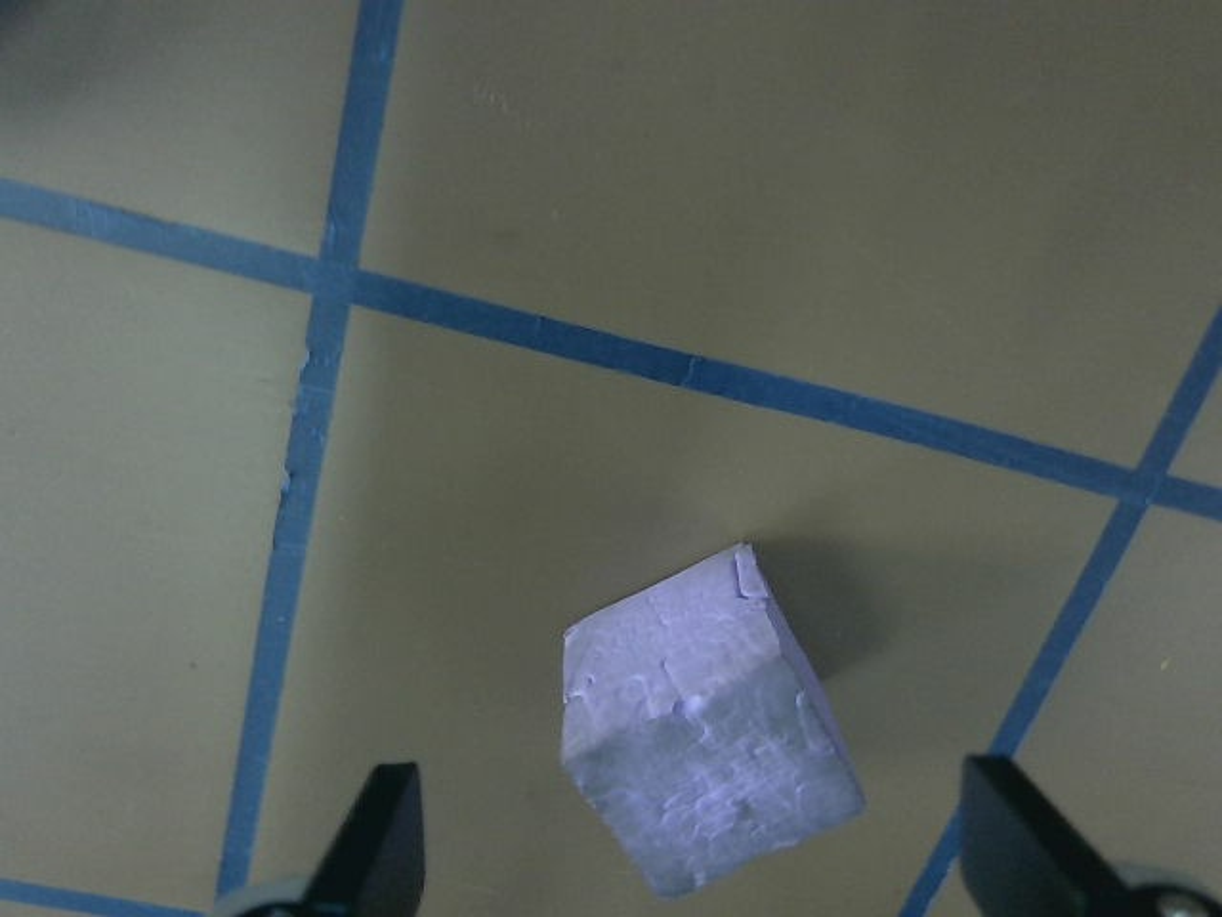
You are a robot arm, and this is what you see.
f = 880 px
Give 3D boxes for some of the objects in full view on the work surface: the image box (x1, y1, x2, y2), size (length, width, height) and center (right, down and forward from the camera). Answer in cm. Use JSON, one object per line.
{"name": "white cube", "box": [561, 544, 863, 896], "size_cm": [6.3, 5.7, 5.9], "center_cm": [2.6, 6.8, 24.8]}

